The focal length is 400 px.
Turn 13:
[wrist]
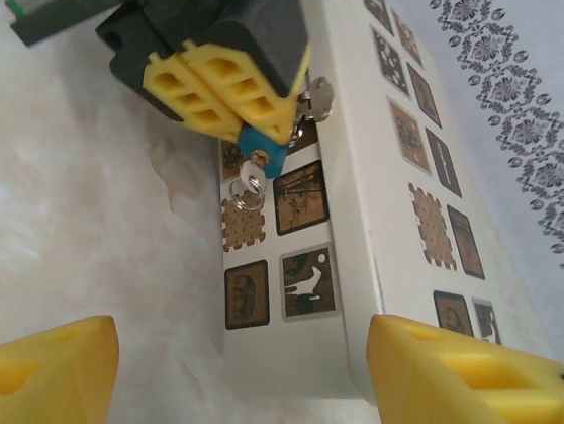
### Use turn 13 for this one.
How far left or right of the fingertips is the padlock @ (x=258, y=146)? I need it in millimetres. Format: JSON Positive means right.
{"right_mm": 7}

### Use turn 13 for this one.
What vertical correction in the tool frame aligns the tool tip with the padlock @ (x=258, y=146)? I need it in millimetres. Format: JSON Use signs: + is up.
{"up_mm": 16}

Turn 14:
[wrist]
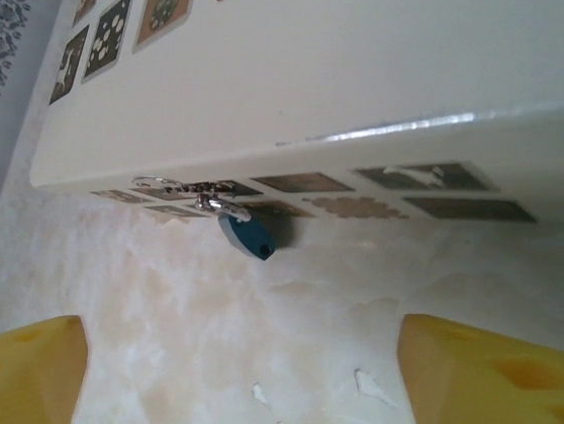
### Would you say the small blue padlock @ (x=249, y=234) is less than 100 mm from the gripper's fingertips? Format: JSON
{"value": true}

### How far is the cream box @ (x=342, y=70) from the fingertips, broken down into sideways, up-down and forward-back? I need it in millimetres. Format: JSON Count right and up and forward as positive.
{"right_mm": 18, "up_mm": 59, "forward_mm": 7}

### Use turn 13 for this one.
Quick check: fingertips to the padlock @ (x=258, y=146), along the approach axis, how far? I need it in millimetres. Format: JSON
{"value_mm": 84}

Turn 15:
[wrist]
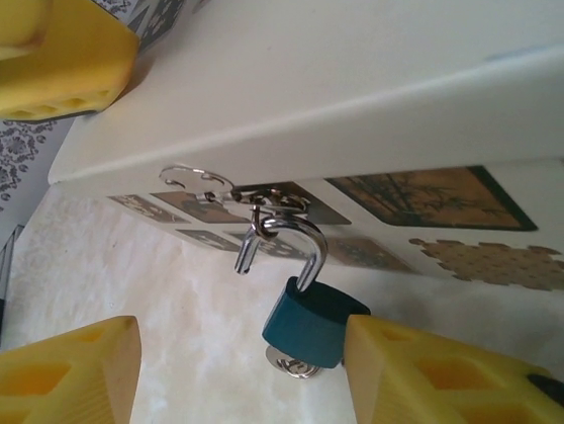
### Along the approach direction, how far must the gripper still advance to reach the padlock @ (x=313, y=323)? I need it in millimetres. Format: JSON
{"value_mm": 8}

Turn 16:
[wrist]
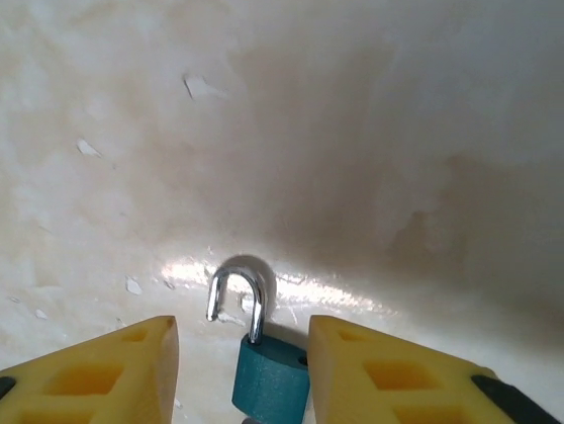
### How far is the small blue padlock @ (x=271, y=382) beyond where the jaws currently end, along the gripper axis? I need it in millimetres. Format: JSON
{"value_mm": 15}

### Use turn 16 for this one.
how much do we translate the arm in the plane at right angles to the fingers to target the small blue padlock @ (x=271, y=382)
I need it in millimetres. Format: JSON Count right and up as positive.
{"right_mm": 9, "up_mm": -35}

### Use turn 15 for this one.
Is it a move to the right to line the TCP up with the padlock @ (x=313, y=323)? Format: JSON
{"value": true}

